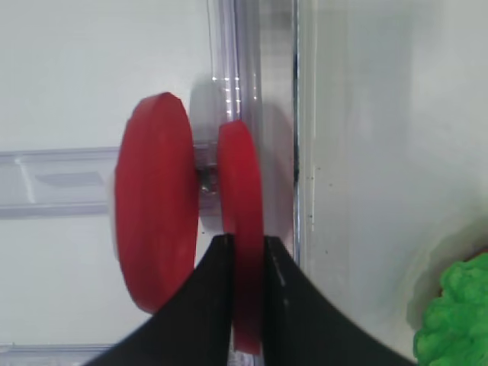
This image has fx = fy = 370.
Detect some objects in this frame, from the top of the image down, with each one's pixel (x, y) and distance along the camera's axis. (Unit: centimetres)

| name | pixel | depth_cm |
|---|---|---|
| clear plastic divided tray | [73, 73] | 17.3 |
| green toy broccoli | [454, 331] | 17.7 |

